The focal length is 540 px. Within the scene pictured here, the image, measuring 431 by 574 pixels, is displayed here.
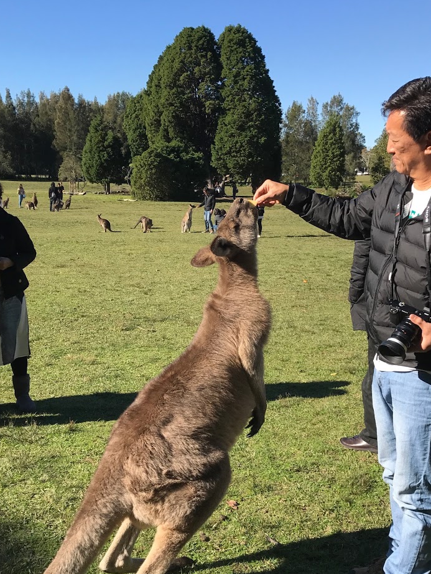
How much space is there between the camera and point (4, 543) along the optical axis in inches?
129

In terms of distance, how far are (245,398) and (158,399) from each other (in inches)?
22.6

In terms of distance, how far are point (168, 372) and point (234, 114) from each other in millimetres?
43892

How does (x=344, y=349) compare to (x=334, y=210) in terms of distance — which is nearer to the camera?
(x=334, y=210)

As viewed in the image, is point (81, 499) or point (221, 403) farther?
point (81, 499)

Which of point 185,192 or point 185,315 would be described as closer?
point 185,315

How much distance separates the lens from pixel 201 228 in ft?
88.8

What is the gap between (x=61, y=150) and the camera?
67919 millimetres

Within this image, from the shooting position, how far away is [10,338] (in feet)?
17.2

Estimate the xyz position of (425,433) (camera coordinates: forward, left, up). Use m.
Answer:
(2.41, -0.95, -0.66)

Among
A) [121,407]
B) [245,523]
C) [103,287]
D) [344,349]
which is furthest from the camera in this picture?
[103,287]

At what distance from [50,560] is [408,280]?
2612 mm

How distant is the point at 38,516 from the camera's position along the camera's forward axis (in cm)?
360

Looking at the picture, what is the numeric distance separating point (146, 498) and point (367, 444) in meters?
2.73

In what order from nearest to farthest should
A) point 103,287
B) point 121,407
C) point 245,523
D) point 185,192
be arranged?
1. point 245,523
2. point 121,407
3. point 103,287
4. point 185,192

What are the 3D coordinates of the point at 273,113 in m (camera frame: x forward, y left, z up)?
(45.42, -4.78, 14.33)

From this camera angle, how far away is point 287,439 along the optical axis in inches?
194

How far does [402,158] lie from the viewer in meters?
2.44

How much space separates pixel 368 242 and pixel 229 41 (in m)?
46.5

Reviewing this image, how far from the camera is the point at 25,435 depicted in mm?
4836

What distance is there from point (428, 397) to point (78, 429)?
3524mm

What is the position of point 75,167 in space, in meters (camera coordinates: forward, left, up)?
(55.53, 14.30, 12.16)

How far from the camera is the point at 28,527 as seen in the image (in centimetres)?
347
